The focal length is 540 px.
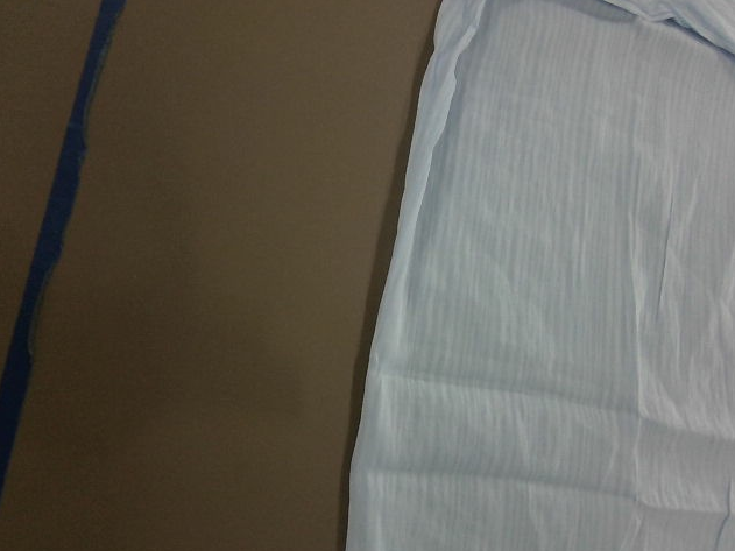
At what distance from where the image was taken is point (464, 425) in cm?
25.6

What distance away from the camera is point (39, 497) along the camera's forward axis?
8.10 inches

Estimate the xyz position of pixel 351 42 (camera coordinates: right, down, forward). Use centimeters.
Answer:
(-0.8, -11.7, 27.4)

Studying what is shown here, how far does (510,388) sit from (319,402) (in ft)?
0.31

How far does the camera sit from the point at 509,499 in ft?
0.84

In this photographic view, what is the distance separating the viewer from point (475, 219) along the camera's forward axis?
27.6 cm

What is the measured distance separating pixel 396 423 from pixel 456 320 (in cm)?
5.7

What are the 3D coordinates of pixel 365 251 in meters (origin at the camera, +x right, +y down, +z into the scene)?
(-0.001, -0.012, 0.257)

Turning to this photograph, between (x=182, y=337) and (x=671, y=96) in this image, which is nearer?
(x=182, y=337)

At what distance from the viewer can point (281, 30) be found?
0.867 ft

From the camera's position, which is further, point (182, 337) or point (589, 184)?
point (589, 184)

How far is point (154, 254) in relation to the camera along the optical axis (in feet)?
0.76

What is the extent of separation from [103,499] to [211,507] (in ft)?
0.14

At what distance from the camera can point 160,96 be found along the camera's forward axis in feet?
0.80

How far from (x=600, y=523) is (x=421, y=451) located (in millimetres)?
102

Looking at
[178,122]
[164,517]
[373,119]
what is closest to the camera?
[164,517]

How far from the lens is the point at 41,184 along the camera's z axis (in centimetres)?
22.4

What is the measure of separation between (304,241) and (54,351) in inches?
4.39

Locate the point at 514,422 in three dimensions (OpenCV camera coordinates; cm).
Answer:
(7.2, 7.2, 26.3)

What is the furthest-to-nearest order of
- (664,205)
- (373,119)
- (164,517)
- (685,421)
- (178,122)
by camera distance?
(664,205)
(685,421)
(373,119)
(178,122)
(164,517)

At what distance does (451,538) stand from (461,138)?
195 mm

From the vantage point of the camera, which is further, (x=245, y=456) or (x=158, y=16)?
(x=158, y=16)

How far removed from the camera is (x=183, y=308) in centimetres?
23.1
